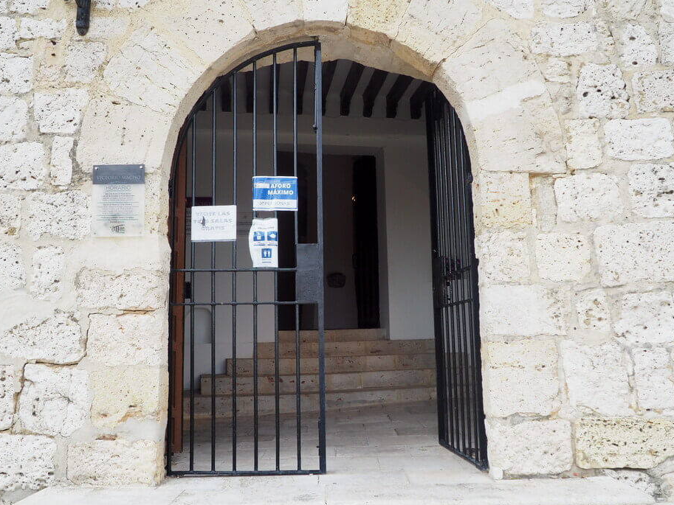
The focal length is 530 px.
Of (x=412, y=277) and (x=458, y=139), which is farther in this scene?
(x=412, y=277)

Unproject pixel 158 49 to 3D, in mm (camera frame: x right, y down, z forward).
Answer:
(-890, -1014, 2673)

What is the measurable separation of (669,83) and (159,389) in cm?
294

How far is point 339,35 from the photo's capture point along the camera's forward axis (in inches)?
112

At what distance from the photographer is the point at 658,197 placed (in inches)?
105

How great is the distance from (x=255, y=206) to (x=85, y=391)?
3.90ft

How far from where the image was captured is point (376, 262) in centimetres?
652

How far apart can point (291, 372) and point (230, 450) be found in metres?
2.10

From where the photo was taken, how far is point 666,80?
274 cm

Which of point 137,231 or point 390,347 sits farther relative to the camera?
point 390,347

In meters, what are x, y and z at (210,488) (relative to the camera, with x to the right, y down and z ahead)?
(-0.58, 1.07, 2.39)

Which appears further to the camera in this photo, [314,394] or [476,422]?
[314,394]

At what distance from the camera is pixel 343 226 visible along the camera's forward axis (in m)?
8.14

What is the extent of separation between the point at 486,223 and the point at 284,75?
10.8 ft

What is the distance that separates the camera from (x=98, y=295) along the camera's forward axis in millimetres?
2514

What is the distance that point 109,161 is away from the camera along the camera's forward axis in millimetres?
2607

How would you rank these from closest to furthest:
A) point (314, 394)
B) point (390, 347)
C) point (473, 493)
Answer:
point (473, 493), point (314, 394), point (390, 347)

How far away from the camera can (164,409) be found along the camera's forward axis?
8.28 ft

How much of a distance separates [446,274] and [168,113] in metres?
1.79

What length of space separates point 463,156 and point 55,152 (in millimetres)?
2079

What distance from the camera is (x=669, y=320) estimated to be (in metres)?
2.56

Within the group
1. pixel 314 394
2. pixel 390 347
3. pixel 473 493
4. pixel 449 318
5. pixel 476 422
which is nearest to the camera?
pixel 473 493

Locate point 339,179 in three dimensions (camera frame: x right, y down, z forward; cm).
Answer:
(3, -112, 818)
